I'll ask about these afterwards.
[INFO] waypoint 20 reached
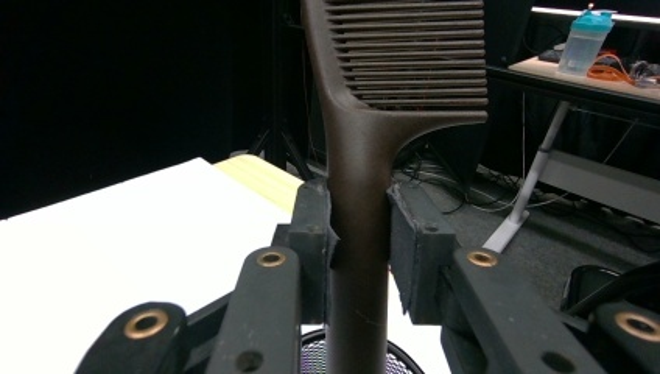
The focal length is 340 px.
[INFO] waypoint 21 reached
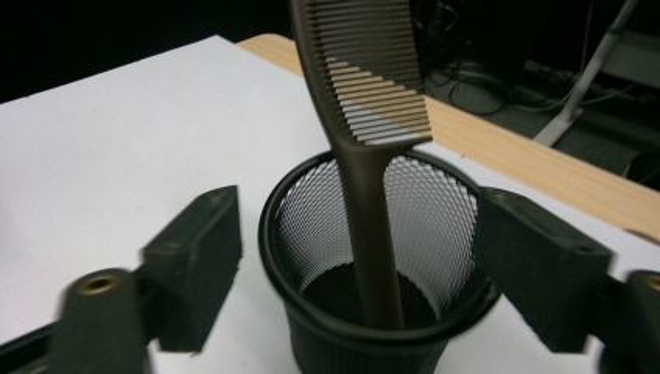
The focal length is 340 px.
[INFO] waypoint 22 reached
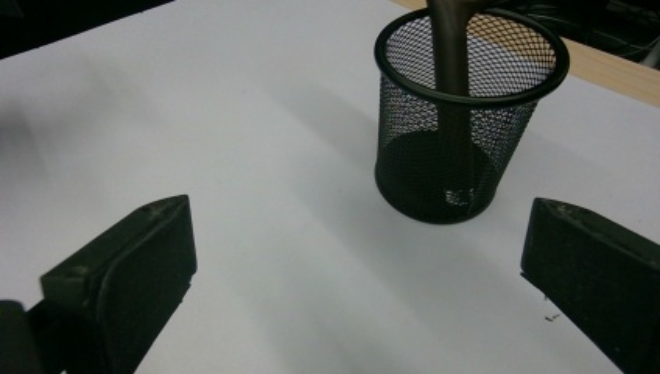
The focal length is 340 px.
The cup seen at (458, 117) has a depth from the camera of 151 mm.
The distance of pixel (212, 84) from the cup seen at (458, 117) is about 263 mm.
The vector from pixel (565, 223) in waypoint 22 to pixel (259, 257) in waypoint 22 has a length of 172 mm.
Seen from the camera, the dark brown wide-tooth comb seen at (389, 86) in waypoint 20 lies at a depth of 92 mm.
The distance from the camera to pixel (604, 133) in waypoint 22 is 256 mm.
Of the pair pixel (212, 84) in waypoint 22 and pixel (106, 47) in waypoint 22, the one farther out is pixel (106, 47) in waypoint 22.
